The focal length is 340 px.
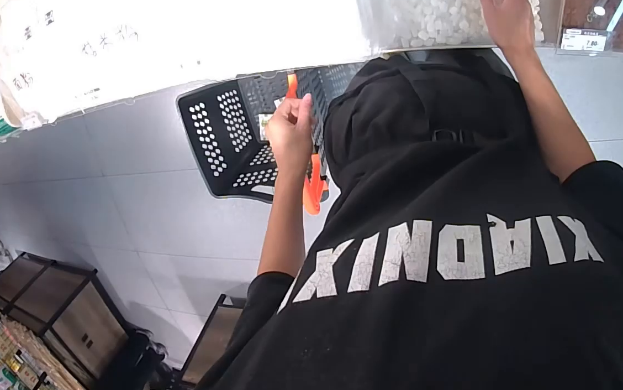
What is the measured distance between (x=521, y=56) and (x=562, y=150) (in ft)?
0.522

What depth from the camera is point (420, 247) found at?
9.26 inches

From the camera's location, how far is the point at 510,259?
21.3 cm

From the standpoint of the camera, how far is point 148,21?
48.5 centimetres

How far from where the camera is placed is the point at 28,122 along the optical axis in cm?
74.3

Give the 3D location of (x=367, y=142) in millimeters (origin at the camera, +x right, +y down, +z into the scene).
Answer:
(70, -65, 417)

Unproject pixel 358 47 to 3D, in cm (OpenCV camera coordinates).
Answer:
(7.3, -23.0, 49.5)

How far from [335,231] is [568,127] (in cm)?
34.4

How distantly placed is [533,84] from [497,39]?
0.312ft

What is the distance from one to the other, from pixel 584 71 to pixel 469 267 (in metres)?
1.576

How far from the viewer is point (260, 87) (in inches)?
55.33

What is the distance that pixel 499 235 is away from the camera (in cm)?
23.8

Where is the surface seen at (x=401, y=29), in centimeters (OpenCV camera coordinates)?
(14.8, -27.2, 49.9)

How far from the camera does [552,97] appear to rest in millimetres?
372

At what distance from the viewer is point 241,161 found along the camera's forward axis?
4.266 feet

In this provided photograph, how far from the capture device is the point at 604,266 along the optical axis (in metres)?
0.183
